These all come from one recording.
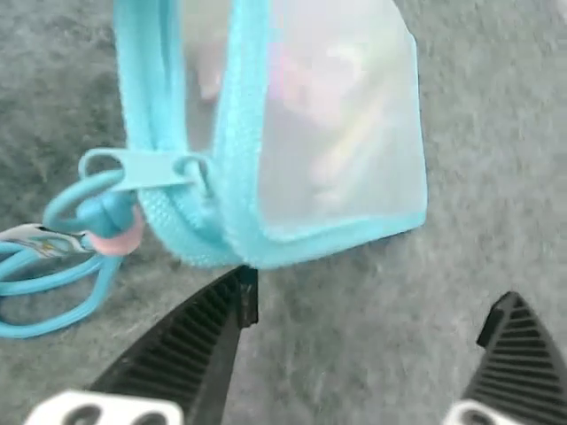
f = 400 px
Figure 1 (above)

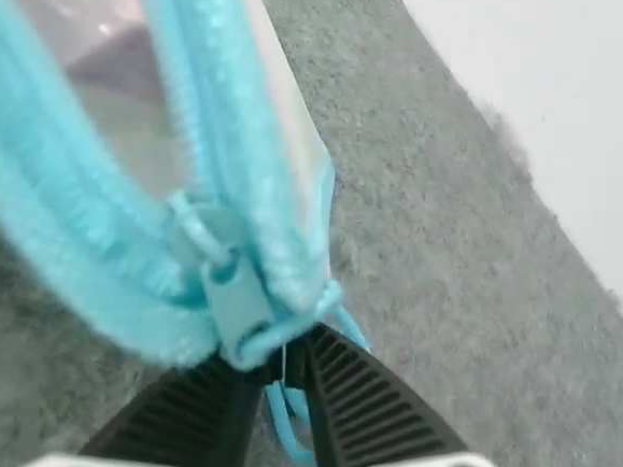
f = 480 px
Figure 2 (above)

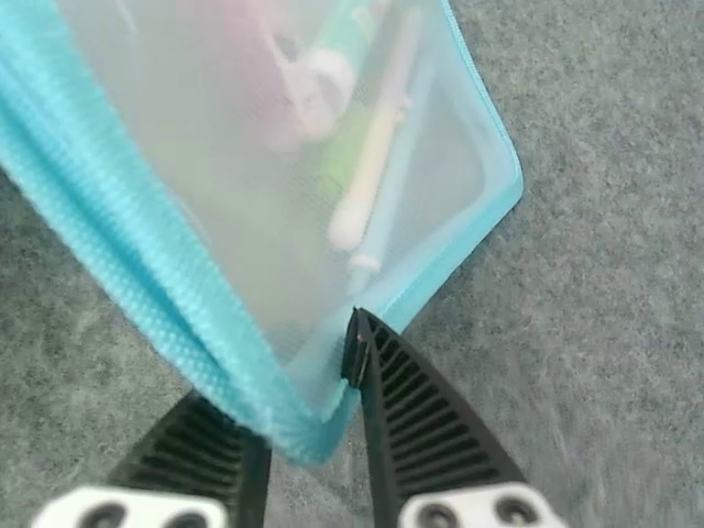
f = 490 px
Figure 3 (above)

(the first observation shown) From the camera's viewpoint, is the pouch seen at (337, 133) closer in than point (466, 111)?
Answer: Yes.
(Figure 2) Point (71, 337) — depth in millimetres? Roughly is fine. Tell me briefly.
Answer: 159 millimetres, roughly.
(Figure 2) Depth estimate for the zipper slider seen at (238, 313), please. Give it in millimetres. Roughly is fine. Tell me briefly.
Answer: Close to 94 millimetres.
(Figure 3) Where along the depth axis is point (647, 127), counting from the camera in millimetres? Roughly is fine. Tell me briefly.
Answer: Roughly 273 millimetres from the viewpoint.
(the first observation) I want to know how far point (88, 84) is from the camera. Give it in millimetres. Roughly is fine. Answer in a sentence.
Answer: It's about 197 millimetres away.
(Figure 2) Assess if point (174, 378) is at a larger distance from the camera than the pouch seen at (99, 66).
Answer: No.
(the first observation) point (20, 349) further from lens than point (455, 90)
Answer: No.
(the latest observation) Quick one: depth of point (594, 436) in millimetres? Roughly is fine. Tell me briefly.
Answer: 238 millimetres.
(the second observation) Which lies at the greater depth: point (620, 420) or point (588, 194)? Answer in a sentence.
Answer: Point (588, 194) is farther.
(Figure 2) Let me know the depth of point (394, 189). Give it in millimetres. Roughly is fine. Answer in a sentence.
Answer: The depth is 288 millimetres.
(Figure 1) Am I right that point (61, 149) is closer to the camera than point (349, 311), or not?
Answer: Yes.
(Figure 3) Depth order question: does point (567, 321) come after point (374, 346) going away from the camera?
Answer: Yes.
